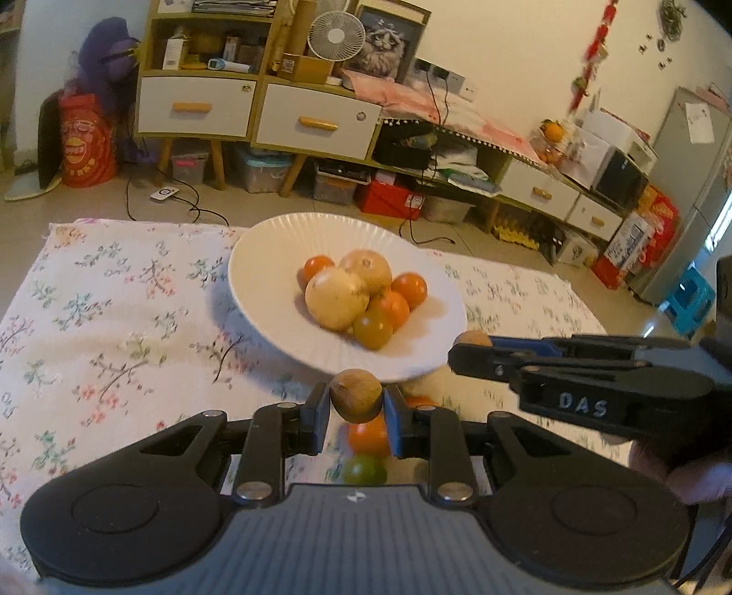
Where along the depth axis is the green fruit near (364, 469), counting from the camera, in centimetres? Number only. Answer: 19.0
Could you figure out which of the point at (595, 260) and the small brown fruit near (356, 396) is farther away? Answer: point at (595, 260)
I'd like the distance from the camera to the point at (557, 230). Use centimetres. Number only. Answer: 139.4
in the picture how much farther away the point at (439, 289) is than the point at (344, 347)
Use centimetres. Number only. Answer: 6.6
